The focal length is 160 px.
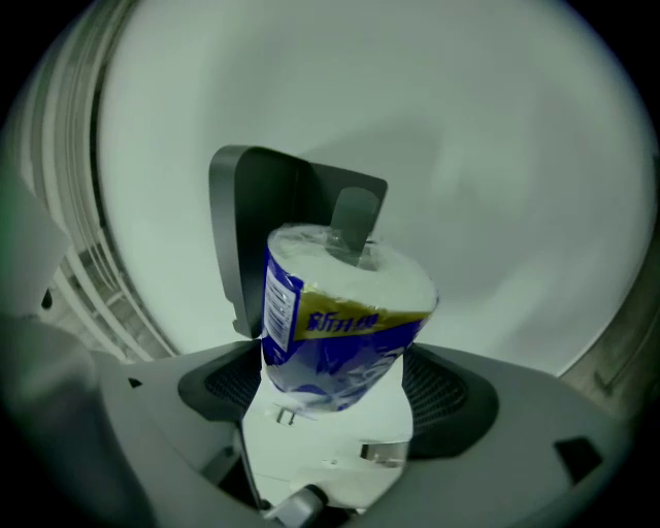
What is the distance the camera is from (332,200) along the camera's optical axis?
14.1 centimetres

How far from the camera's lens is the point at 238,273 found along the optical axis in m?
0.087

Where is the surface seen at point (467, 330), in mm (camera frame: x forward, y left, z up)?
(163, -190, -90)

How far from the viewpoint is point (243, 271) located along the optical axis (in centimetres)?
9.0

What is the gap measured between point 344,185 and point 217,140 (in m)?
0.175

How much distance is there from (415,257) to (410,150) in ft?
0.323

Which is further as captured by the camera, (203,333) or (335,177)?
(203,333)

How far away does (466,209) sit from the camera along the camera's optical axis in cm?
11.0

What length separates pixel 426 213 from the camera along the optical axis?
0.124 meters

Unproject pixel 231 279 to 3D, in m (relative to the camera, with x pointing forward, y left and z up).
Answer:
(0.091, 0.063, -0.010)

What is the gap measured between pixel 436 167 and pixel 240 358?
0.187 metres

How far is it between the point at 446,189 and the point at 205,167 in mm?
283

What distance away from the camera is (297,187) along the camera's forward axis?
0.131 meters

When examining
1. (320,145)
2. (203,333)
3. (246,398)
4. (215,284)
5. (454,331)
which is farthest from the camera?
(203,333)

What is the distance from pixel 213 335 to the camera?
16.50 inches

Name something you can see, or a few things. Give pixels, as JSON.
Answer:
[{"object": "roll", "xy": [340, 321]}]

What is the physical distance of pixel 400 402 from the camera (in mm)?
290

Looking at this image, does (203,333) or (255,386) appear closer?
(255,386)
